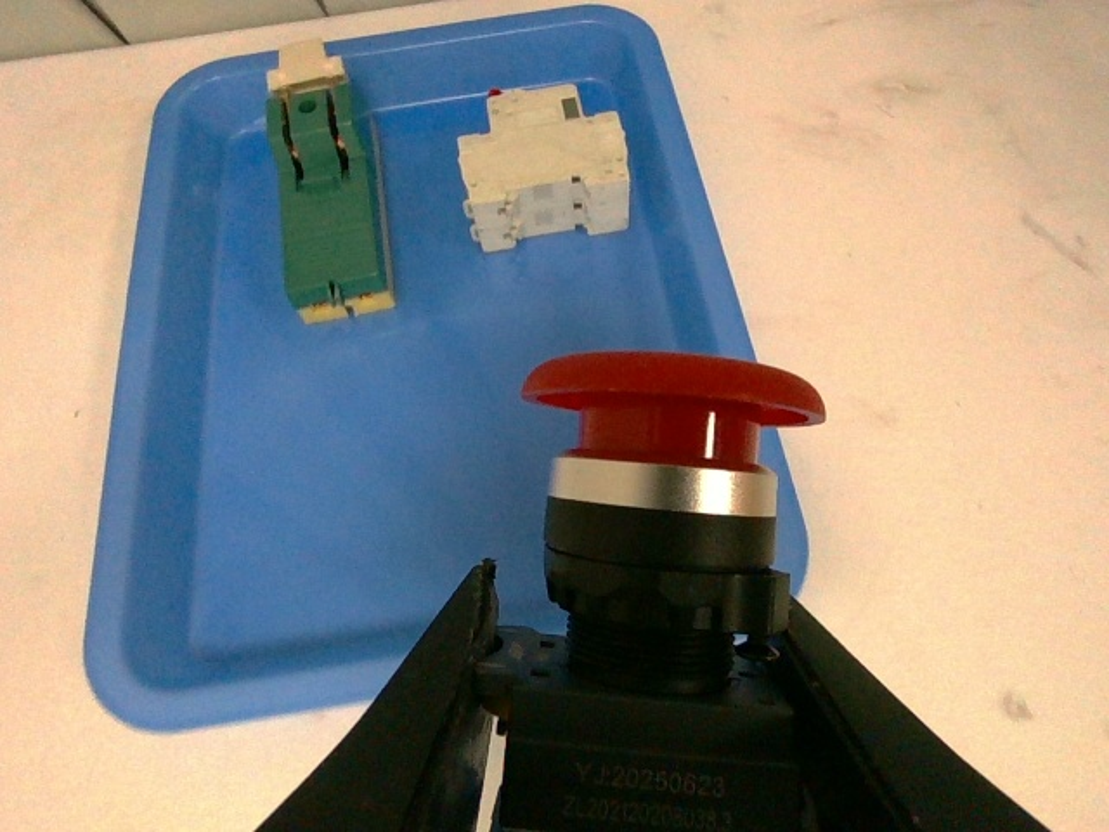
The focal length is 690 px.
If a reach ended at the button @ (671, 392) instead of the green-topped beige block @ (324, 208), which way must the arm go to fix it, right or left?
Left.

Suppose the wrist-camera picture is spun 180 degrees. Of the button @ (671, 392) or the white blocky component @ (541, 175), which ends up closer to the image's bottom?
The white blocky component.

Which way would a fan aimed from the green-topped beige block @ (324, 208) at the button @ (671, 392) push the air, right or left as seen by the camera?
Right.

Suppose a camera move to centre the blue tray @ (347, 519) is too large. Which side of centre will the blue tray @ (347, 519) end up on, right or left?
Right.

